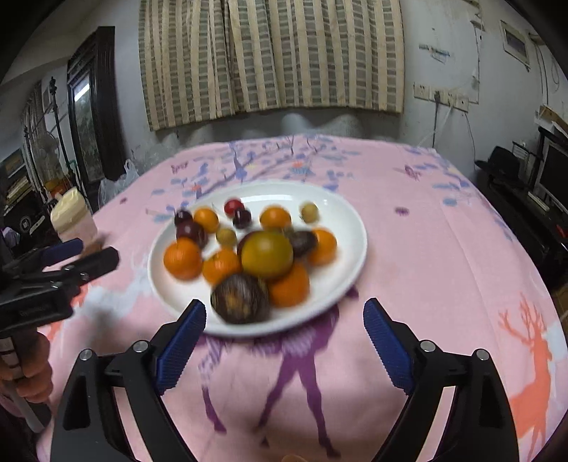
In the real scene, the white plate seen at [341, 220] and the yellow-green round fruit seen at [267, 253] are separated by 14.2 cm, point to point.
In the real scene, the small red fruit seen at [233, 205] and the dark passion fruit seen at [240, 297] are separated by 18.3 cm, point to point.
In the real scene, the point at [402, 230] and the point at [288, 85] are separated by 95.7 cm, point to point.
